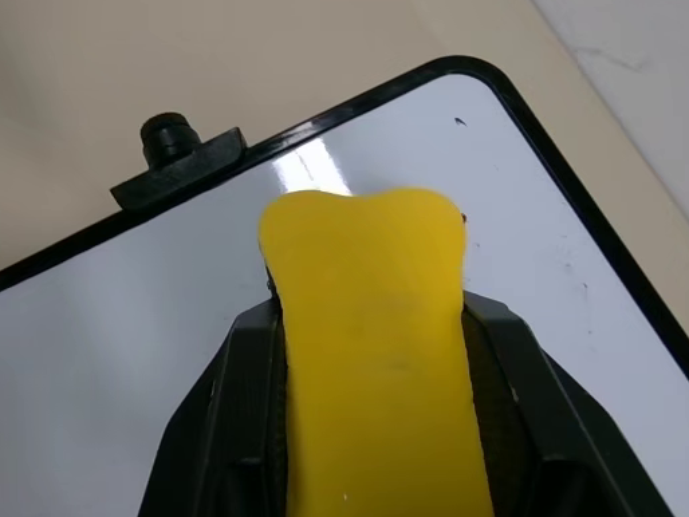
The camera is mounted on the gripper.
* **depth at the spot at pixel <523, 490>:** 7 centimetres.
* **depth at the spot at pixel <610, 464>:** 6 centimetres.
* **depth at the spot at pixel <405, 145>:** 12 centimetres.
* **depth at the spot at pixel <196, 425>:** 7 centimetres.
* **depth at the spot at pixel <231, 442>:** 6 centimetres.
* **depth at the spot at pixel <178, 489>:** 6 centimetres.
